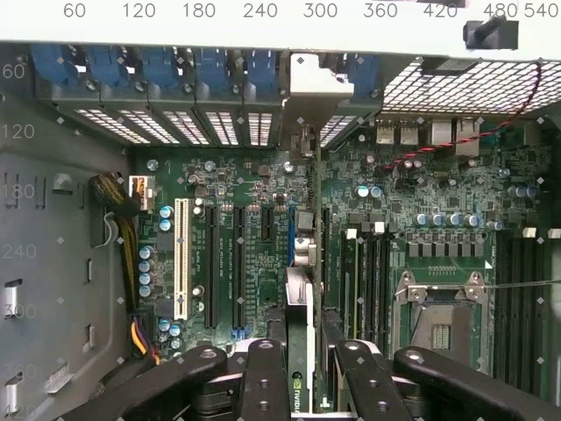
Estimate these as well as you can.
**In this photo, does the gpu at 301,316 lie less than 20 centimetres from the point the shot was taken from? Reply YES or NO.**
YES

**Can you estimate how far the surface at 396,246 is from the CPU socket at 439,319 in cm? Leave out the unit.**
7

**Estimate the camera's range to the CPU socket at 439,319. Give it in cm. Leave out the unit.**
27

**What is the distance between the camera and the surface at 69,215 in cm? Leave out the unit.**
18

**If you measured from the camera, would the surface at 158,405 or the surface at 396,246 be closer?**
surface at 158,405

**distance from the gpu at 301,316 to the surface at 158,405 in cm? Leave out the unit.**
7

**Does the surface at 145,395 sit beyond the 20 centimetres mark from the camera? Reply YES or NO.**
NO

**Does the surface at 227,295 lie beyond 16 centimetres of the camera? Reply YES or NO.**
YES

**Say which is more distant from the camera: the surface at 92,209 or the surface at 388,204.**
surface at 388,204

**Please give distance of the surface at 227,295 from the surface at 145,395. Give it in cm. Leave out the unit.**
18

